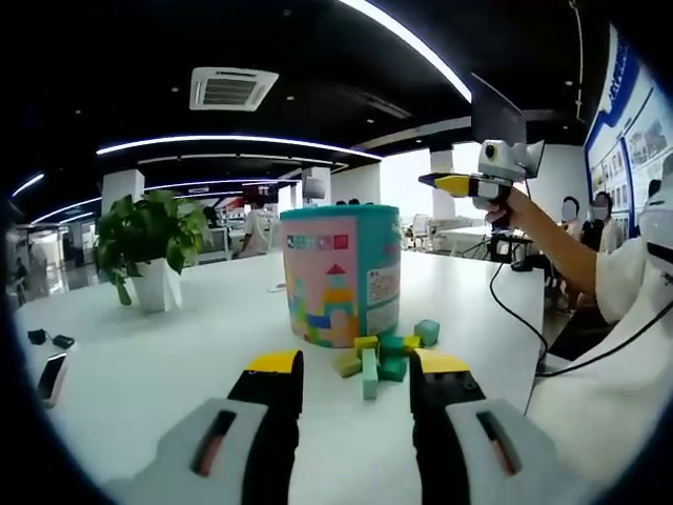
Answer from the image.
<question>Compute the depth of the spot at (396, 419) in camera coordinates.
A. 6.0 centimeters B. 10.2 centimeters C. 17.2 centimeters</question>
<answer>C</answer>
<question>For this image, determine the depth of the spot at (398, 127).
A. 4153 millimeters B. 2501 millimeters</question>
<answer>A</answer>
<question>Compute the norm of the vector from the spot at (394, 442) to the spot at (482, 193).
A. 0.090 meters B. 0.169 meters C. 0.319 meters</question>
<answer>C</answer>
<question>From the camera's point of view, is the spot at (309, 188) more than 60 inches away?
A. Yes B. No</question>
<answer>A</answer>
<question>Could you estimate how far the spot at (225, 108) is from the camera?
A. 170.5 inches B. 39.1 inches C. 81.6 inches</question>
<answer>C</answer>
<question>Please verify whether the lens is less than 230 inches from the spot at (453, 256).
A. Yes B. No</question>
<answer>A</answer>
